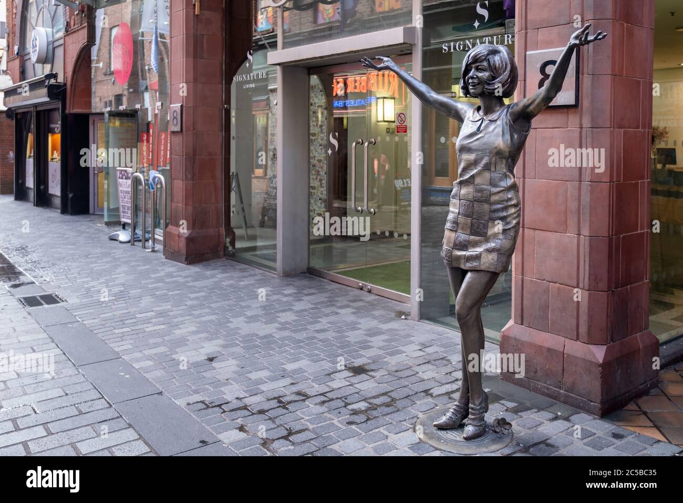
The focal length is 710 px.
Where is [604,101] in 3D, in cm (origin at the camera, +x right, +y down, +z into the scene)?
(175, -100, 469)

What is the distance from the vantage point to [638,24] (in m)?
4.86

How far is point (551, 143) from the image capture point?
4953 millimetres

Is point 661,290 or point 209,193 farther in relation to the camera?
point 209,193

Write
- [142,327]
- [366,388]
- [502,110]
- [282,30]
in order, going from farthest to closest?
[282,30], [142,327], [366,388], [502,110]

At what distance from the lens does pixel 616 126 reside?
474 cm

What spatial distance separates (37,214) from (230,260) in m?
9.57

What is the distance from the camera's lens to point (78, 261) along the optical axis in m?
10.9

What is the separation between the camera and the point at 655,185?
283 inches

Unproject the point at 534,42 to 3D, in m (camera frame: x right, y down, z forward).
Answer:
(1.38, -1.49, 5.05)

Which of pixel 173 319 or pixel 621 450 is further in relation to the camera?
pixel 173 319

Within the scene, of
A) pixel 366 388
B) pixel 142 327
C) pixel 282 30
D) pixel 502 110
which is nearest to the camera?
pixel 502 110

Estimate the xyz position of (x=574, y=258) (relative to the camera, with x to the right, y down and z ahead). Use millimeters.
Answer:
(1603, 45, 4859)

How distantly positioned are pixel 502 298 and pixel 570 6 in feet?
10.4

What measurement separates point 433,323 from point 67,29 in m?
15.1

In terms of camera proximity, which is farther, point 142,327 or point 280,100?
point 280,100

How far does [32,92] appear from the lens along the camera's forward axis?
19594mm

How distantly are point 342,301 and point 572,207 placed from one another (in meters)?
3.75

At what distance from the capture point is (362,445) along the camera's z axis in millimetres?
4238

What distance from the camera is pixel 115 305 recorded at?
7984mm

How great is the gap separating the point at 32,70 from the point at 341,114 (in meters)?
16.6

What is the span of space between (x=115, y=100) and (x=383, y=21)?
9.67m

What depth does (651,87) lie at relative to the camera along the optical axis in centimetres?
505
